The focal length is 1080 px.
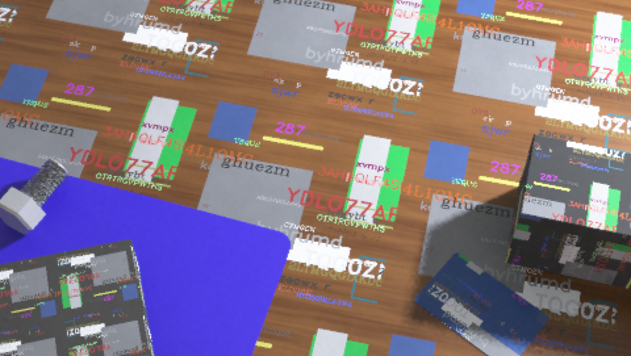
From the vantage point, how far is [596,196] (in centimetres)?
75.4

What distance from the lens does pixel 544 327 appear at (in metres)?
0.778

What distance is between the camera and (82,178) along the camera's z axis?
0.847 meters

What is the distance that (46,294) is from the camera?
75.4 centimetres

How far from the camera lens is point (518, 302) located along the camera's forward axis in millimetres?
788

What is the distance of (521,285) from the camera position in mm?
797

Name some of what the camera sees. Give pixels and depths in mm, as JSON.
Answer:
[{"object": "bolt", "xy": [30, 197], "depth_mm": 800}, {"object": "card", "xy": [481, 310], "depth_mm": 785}]
